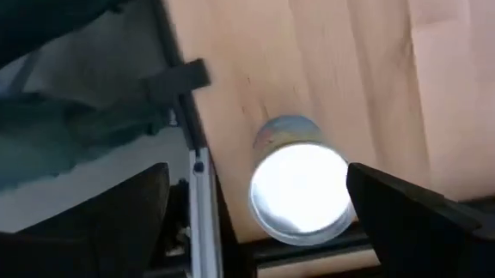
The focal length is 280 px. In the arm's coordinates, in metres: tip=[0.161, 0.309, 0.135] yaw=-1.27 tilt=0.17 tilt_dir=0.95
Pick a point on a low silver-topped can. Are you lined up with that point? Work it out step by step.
Low silver-topped can: at (300, 200)
Going straight down, the gripper lands at: (264, 110)
Error right in the picture ~ 0.022 m
Error up in the picture ~ -0.036 m
Picture right, in the arm's axes = (cos(yaw), sin(yaw)) = (cos(-1.27), sin(-1.27)) = (0.296, -0.955)
Picture up, in the arm's axes = (-sin(yaw), cos(yaw)) = (0.955, 0.296)
Move = error right * picture right + error up * picture up = 0.022 * (0.296, -0.955) + (-0.036) * (0.955, 0.296) = (-0.028, -0.032) m
Target = tip + move = (0.161, 0.309) + (-0.028, -0.032) = (0.133, 0.277) m
Length of the move = sqrt((-0.028)**2 + (-0.032)**2) = 0.043 m
Lined up (within 0.02 m)? 0.043 >= 0.02, so no
